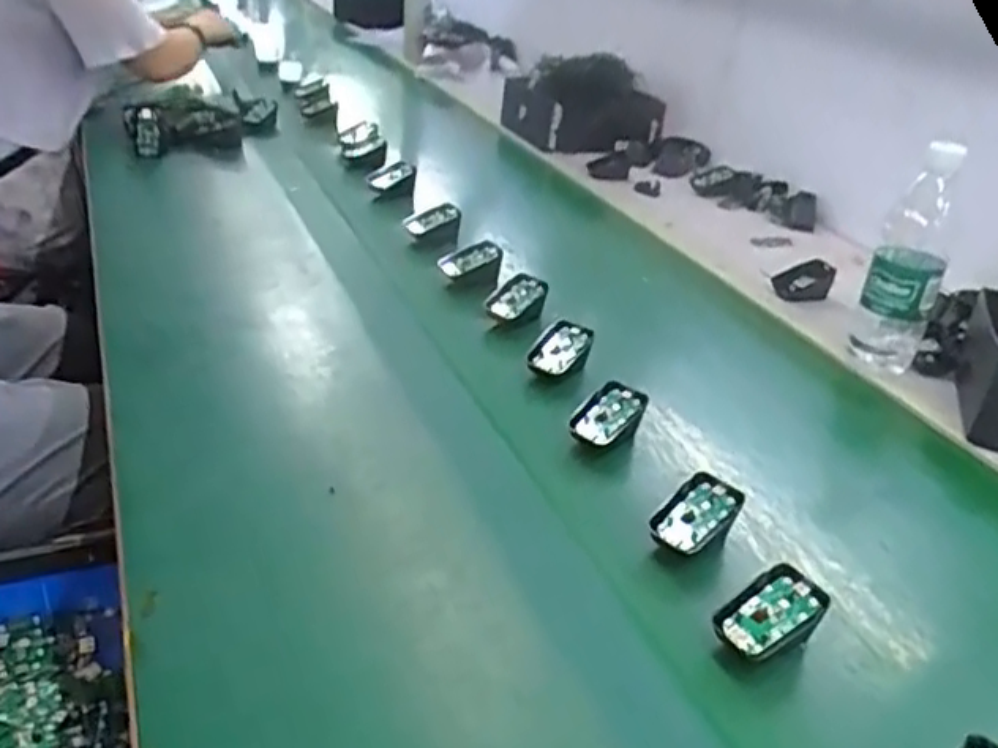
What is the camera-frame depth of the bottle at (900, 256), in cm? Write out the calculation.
Edge pixels: (950, 141), (875, 366)
Actual size across the view ≈ 23.0 cm
Size in the image = sqrt((950 - 875)^2 + (366 - 141)^2) = 237 px
Focal length ≈ 880 px
Distance = focal length * actual size / size in the image = 880 * 23.0 / 237 = 85.4 cm
